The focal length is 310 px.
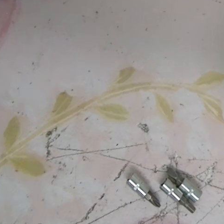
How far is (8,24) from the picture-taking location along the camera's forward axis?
28.2 centimetres

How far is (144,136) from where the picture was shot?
0.266 m

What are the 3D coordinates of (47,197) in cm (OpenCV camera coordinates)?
(-4.8, 6.3, 27.2)

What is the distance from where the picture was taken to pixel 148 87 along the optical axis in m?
0.268

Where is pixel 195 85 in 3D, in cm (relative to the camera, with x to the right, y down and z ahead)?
(7.4, -2.2, 26.4)

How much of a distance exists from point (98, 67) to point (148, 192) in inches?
4.19

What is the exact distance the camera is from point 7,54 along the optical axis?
0.281 m

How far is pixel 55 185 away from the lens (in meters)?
0.272

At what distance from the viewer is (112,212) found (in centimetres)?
26.6

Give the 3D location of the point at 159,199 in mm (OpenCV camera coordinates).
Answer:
(41, 67, 262)

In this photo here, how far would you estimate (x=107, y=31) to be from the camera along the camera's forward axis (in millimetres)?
274

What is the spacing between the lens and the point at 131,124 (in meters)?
0.268

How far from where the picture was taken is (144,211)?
0.864 feet

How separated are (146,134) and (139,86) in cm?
3.9
